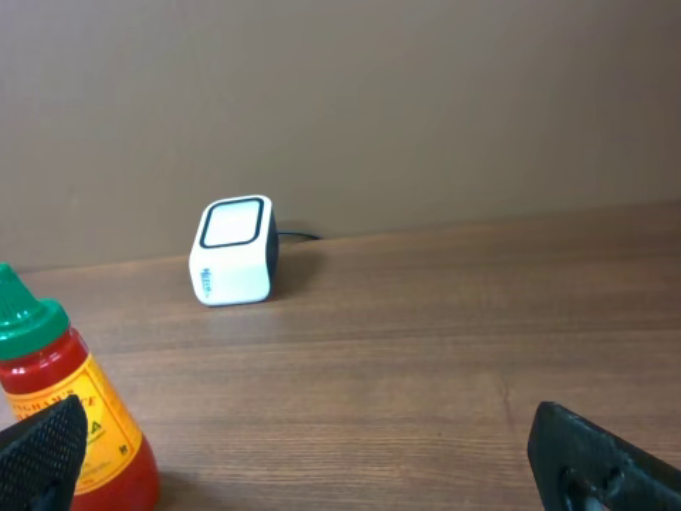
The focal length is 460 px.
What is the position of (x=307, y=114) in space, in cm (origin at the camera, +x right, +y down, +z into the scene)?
(-4.2, -17.4, 56.5)

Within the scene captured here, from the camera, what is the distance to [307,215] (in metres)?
0.628

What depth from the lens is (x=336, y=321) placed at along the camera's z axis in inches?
18.10

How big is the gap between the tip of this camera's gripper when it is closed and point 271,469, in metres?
0.247

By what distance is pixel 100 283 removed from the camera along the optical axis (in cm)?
62.5

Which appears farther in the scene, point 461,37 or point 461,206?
point 461,206

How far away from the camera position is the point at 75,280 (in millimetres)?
648

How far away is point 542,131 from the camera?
55.6 centimetres

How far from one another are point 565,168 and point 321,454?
0.455 meters

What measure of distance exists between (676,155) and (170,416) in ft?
2.016

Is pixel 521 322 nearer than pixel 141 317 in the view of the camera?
Yes

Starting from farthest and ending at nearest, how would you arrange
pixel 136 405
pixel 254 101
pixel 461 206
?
1. pixel 461 206
2. pixel 254 101
3. pixel 136 405

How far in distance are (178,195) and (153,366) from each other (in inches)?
10.91

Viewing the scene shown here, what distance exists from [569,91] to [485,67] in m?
0.098

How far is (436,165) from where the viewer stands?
583mm

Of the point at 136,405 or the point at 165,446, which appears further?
the point at 136,405

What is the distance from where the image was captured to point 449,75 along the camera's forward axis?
53.4 centimetres

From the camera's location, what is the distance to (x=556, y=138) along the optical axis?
1.834ft

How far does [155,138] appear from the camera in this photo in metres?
0.591

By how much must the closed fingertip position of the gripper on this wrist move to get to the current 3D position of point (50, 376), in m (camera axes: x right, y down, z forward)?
(-0.135, 0.025, 0.120)

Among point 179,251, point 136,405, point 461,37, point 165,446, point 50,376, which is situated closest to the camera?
point 50,376

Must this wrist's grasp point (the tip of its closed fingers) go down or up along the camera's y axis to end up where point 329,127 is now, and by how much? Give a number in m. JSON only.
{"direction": "up", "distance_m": 0.193}

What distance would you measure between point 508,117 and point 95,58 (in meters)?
0.507

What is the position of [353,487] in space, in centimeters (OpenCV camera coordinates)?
(0.8, 14.7, 29.1)

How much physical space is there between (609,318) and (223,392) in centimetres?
33.5

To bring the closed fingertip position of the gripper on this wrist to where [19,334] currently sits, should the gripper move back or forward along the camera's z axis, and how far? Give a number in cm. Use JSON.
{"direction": "forward", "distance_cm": 11.2}

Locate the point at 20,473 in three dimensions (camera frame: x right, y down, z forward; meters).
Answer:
(-0.052, 0.035, 0.070)
